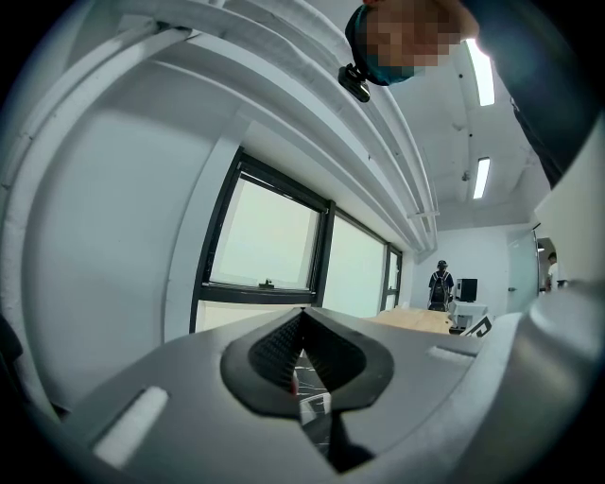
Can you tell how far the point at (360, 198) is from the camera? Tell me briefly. Around 1.193 m.
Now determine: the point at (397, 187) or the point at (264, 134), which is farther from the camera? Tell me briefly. The point at (397, 187) lies farther out.
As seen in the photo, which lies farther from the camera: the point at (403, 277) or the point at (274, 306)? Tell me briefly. The farther one is the point at (403, 277).
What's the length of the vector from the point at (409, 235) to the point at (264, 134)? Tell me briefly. Approximately 2.897 m.
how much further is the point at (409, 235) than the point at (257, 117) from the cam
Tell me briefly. Looks like 1.757 m.
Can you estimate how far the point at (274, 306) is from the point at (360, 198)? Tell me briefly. It comes to 1.155 m.
